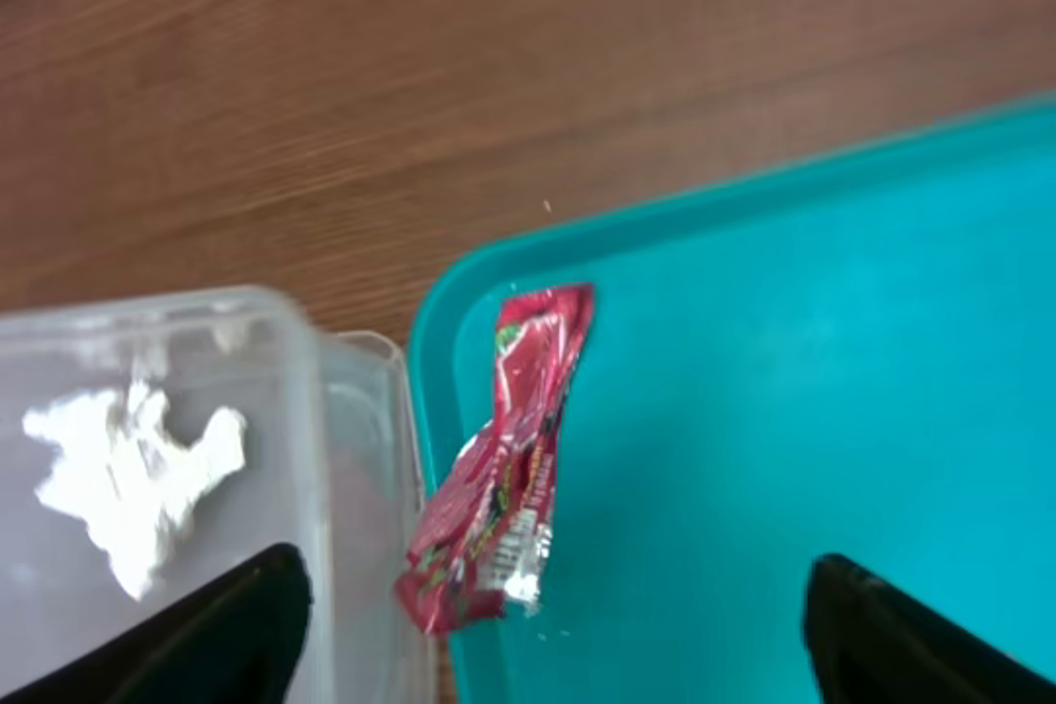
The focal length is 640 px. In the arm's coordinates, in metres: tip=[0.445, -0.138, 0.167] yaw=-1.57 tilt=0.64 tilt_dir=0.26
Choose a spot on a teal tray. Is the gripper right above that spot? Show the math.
Teal tray: pixel (877, 390)
Spot straight below the gripper: (631, 503)
Error right in the image ≈ 0.095 m
Error up in the image ≈ 0.045 m
Image right, in the arm's axes = (cos(yaw), sin(yaw)) = (cos(-1.57), sin(-1.57)) = (0.001, -1.000)
Image up, in the arm's axes = (-sin(yaw), cos(yaw)) = (1.000, 0.001)
Move = error right × image right + error up × image up = 0.095 × (0.001, -1.000) + 0.045 × (1.000, 0.001) = (0.045, -0.095) m
New position = tip + move = (0.445, -0.138) + (0.045, -0.095) = (0.490, -0.233) m
Distance to move = √(0.045² + (-0.095)²) = 0.105 m
Lined up (within 0.02 m)? 0.105 ≥ 0.02, so no
